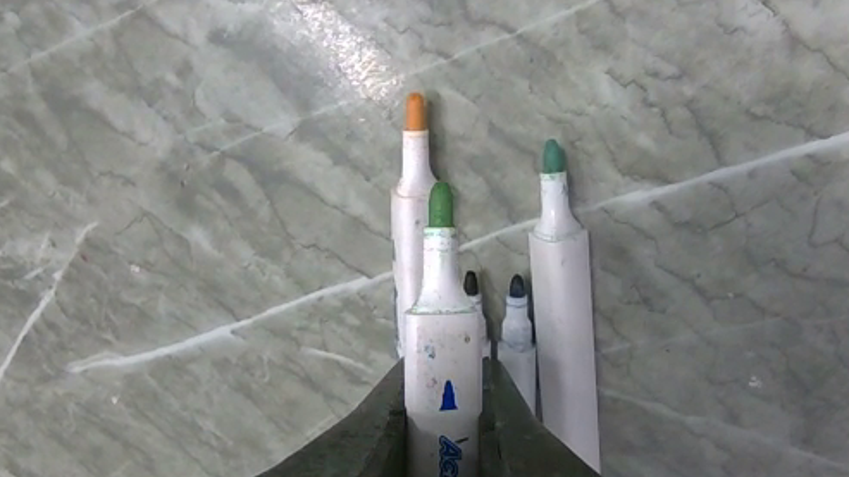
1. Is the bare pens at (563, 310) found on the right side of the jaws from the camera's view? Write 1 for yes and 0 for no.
1
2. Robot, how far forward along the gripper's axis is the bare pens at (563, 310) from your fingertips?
Approximately 0.4 inches.
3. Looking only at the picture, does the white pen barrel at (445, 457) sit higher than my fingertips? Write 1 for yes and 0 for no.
0.
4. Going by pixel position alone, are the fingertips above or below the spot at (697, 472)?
In the image, the fingertips are above the spot at (697, 472).
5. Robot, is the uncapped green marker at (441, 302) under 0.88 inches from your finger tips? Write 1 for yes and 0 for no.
0
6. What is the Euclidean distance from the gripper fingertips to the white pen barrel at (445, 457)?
1.6 inches in a straight line.
